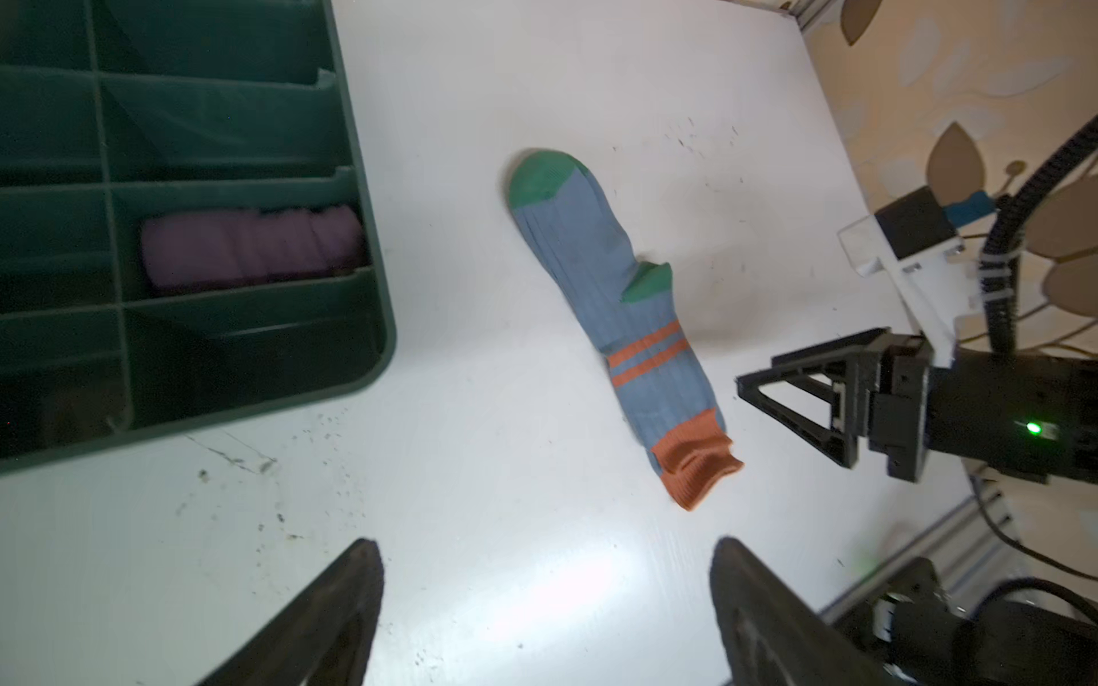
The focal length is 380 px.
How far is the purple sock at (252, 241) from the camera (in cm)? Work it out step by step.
True size ≈ 4.2 cm
Edges: (250, 208), (256, 285)
Apparent size = sqrt((256 - 250)^2 + (285 - 208)^2) = 77 px
Distance = focal length * true size / apparent size = 380 * 4.2 / 77 = 20.7 cm
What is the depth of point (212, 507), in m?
0.230
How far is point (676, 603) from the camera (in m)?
0.323
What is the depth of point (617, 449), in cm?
33.5
